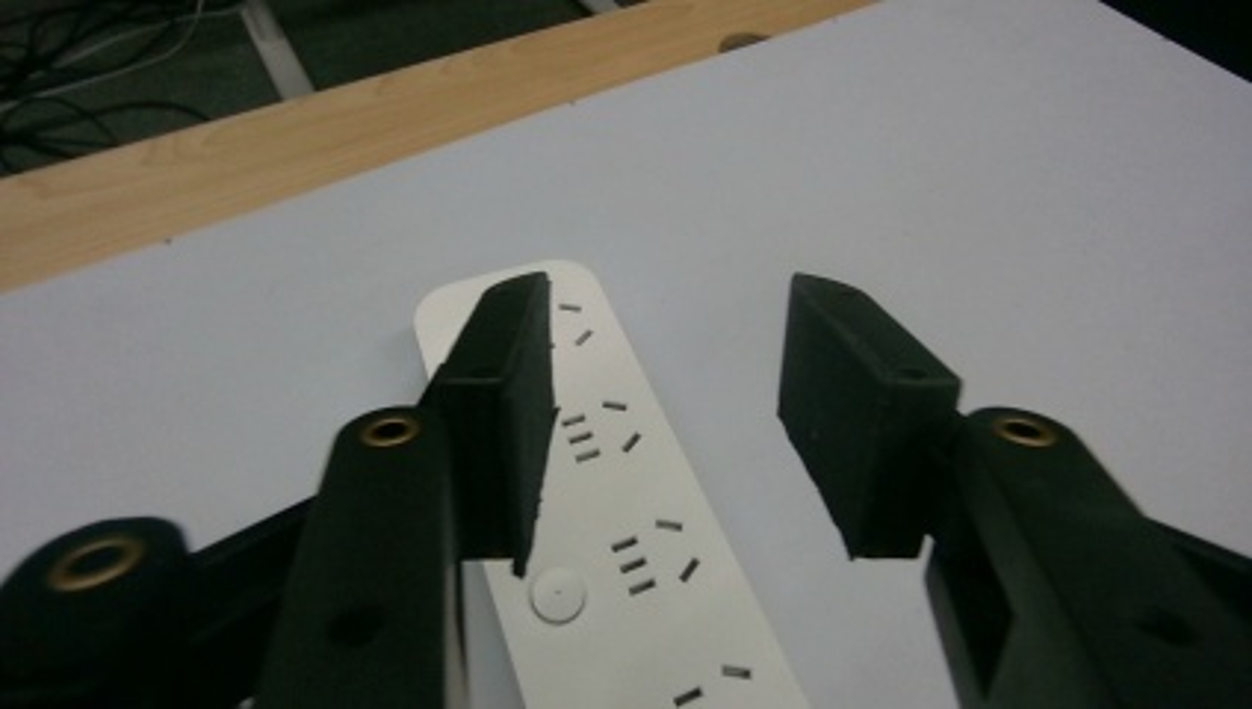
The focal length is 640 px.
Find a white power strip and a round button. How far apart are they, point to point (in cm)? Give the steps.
White power strip: at (636, 627), depth ≈ 16.9 cm
Round button: at (559, 589), depth ≈ 17.1 cm
Offset across the image ≈ 2.3 cm
Depth offset = 17.1 - 16.9 = 0.2 cm
Distance = sqrt(offset across the image^2 + depth offset^2) = sqrt(2.3^2 + 0.2^2) = 2.3 cm
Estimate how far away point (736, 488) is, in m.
0.230
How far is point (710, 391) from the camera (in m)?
0.252
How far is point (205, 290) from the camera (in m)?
0.255
